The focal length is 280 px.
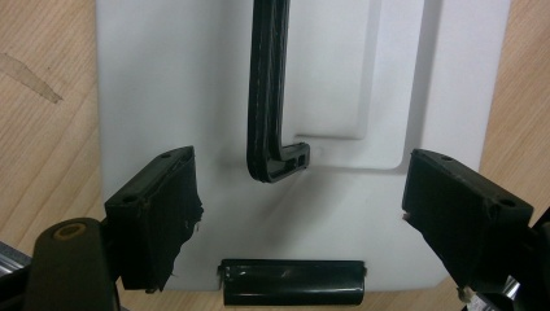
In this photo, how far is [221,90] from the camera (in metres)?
0.119

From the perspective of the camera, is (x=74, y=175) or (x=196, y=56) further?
(x=74, y=175)

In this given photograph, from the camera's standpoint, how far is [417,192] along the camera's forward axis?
3.66 inches

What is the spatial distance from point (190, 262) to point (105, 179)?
5.2 centimetres

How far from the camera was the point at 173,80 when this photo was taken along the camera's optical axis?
11.6 cm

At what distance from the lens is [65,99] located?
0.450 ft

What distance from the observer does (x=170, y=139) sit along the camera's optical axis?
120mm

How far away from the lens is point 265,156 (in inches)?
3.30

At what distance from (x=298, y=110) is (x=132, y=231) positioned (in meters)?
0.084

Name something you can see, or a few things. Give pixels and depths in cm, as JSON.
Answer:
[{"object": "black latch", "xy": [292, 283], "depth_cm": 13.1}, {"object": "lid", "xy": [161, 78], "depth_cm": 11.6}]

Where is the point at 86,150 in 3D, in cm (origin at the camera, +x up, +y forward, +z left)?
(0.2, 14.2, 9.6)

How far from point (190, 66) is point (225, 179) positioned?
50mm

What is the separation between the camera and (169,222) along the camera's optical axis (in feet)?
0.250

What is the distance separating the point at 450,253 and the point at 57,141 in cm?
17.3

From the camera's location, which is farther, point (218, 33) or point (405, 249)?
point (405, 249)

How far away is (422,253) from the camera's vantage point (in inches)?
5.43

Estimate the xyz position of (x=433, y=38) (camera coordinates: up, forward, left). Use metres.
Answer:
(0.052, 0.124, -0.070)

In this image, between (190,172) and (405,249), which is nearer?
(190,172)
